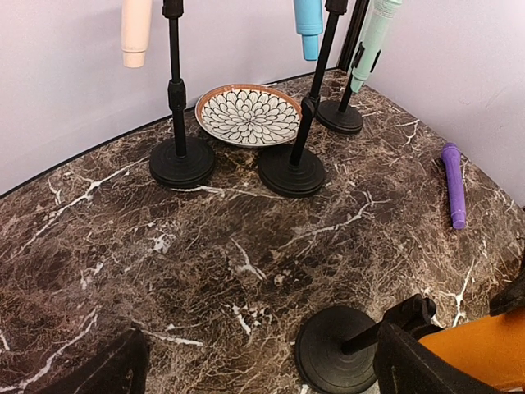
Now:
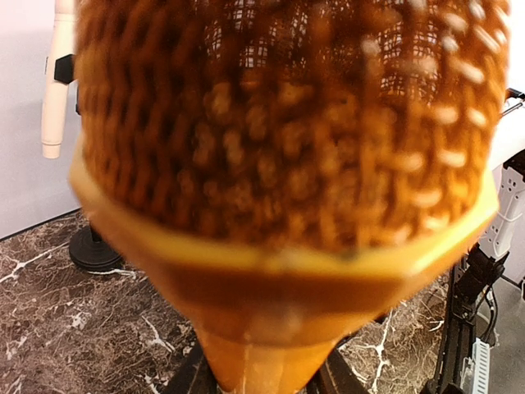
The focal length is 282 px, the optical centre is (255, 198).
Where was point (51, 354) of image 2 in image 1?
[130, 281]
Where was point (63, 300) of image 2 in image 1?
[144, 220]
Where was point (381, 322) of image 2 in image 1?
[463, 270]
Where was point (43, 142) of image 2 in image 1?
[124, 50]
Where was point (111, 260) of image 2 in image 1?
[197, 176]
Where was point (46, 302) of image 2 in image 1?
[124, 224]
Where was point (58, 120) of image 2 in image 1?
[143, 24]
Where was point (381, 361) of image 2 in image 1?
[459, 312]
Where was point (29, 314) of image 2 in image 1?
[105, 238]
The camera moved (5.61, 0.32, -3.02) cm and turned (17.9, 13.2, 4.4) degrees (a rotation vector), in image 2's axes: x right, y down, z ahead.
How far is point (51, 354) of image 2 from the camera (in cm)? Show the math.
In image 1: (130, 281)
Lens distortion: too large to triangulate
Depth by eye ~ 25.4 cm
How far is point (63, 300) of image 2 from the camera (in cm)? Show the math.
In image 1: (144, 220)
Lens distortion: too large to triangulate
Depth by eye ~ 32.9 cm
